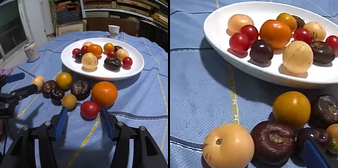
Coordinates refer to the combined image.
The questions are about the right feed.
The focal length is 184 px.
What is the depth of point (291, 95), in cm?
16.9
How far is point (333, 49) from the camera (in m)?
0.24
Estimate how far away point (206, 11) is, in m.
0.40
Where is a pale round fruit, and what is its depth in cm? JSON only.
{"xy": [228, 147], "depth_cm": 13.0}
